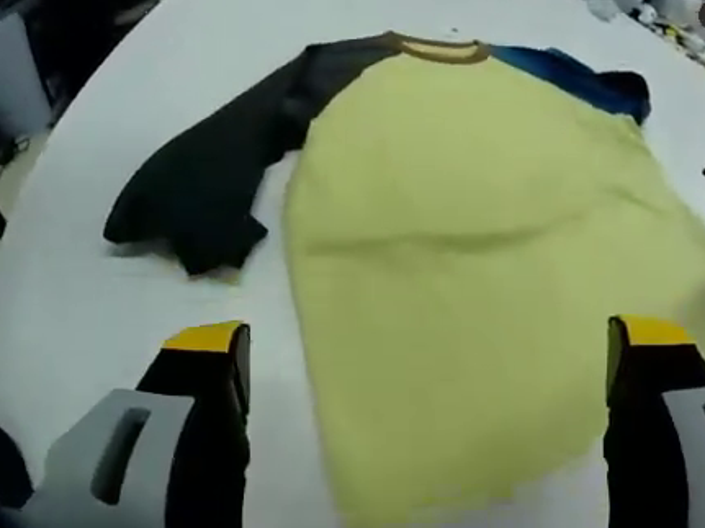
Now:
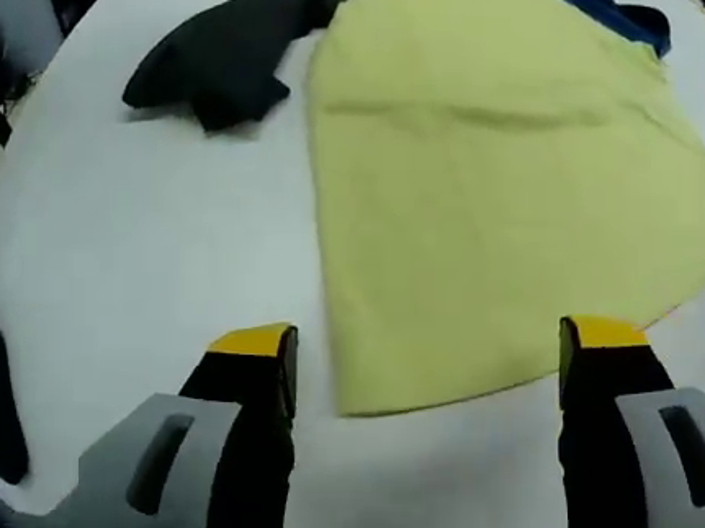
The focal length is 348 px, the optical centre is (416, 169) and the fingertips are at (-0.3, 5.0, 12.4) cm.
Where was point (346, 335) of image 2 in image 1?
[339, 454]
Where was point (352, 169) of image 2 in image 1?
[338, 315]
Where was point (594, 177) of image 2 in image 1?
[576, 281]
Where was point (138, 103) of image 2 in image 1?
[119, 239]
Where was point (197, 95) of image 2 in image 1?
[175, 235]
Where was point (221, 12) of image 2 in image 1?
[192, 141]
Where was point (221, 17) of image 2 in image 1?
[194, 146]
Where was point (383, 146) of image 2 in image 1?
[363, 286]
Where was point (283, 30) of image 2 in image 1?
[256, 159]
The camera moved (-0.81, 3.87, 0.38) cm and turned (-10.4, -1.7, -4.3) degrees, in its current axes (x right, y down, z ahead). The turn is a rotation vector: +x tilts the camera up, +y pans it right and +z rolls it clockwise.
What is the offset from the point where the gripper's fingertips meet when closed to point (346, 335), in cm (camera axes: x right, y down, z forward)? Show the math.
Match in image 1: (339, 454)
Lens distortion: too large to triangulate
Estimated depth ~ 12.2 cm
Right of the camera ~ -2.7 cm
Down from the camera ~ 6.5 cm
Offset = (right, down, depth) - fingertips = (-2.7, 6.5, 12.2) - (-0.3, 5.0, 12.4) = (-2.4, 1.5, -0.2) cm
Between the fingers? maybe
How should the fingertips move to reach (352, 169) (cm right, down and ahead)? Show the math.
Match in image 1: (338, 315)
Lens distortion: too large to triangulate
Estimated depth ~ 16.6 cm
Right of the camera = (x - centre x) * depth / focal length = (352 - 416) * 16.6 / 348 = -3.1 cm
Down from the camera = (y - centre y) * depth / focal length = (169 - 169) * 16.6 / 348 = 0.0 cm
Offset = (right, down, depth) - fingertips = (-3.1, 0.0, 16.6) - (-0.3, 5.0, 12.4) = (-2.8, -5.0, 4.2) cm
Between the fingers? no
